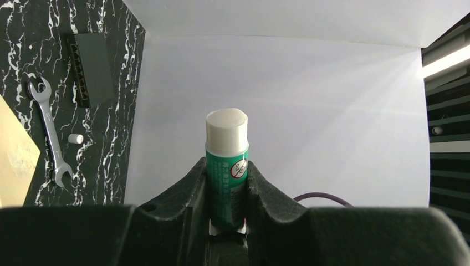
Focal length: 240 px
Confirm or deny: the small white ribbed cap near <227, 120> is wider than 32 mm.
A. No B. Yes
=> A
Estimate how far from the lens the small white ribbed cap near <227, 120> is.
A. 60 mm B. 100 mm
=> B
